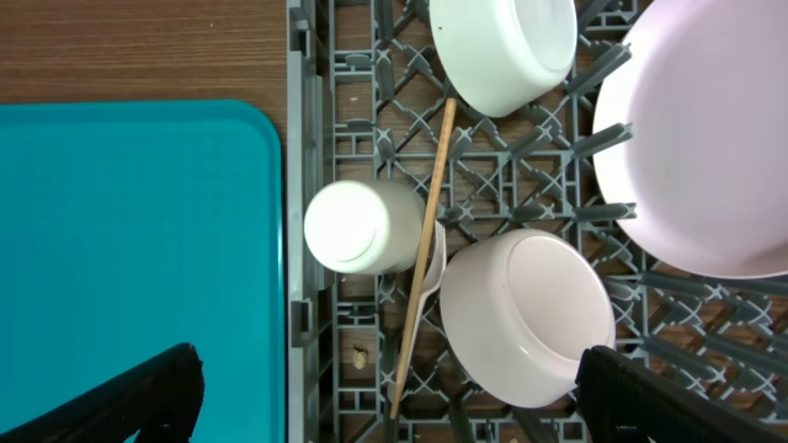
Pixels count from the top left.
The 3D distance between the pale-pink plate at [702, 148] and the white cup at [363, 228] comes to 22 cm.
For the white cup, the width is 6 cm.
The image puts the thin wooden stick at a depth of 29 cm.
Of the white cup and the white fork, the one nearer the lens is the white cup.
